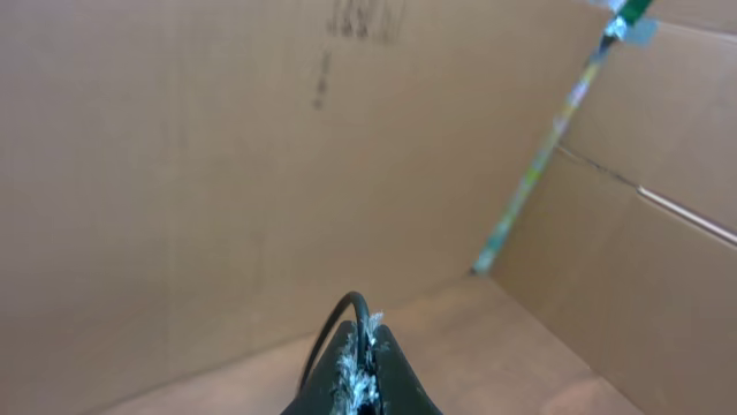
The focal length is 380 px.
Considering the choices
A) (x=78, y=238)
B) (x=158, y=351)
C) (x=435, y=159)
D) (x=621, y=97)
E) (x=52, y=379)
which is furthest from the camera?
(x=621, y=97)

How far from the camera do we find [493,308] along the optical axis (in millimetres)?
1044

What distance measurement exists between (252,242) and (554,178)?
2.550 ft

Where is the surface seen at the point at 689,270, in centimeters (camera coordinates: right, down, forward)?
(66.0, 12.7, 76.5)

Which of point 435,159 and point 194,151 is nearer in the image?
point 194,151

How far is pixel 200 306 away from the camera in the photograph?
597mm

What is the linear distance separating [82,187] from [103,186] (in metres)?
0.019

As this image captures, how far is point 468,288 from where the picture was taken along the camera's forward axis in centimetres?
109.2

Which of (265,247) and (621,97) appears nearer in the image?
(265,247)

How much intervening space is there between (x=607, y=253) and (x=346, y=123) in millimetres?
723

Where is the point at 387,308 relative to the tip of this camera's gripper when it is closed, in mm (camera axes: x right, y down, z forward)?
(45, 218, 851)

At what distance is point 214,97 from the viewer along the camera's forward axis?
0.427m

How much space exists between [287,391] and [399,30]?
64.6 cm

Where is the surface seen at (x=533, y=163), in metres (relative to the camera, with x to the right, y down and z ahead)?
(0.429, -0.119, 0.976)

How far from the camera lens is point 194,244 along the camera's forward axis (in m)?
0.525

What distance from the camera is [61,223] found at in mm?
409

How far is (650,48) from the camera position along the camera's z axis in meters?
0.770

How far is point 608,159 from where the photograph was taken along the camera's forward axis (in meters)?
0.861

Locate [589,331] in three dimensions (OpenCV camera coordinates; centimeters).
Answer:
(55.4, 31.0, 93.9)

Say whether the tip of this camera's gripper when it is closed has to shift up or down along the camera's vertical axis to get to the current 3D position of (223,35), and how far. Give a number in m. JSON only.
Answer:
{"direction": "up", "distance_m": 0.218}

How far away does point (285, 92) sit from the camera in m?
0.472

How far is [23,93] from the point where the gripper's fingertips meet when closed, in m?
0.414

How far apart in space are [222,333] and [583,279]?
847 mm

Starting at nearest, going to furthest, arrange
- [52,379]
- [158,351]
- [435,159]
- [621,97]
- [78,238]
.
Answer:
[78,238] → [52,379] → [158,351] → [435,159] → [621,97]

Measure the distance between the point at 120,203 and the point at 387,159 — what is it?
0.396 meters

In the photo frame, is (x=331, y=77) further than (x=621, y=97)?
No

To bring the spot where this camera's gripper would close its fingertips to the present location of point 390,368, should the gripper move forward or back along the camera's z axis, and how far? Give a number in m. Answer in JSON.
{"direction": "back", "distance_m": 0.027}
